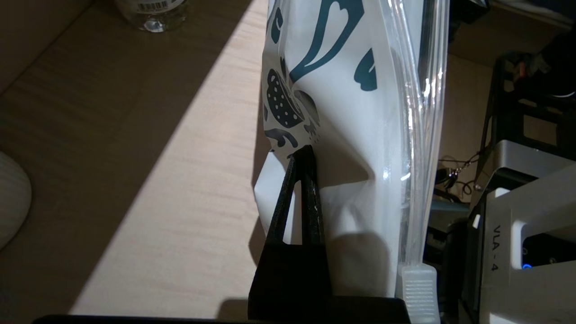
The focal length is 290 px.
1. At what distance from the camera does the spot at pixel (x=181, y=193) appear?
227 mm
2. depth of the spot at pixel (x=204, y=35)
299 mm
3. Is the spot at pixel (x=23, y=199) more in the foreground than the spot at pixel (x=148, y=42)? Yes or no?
yes
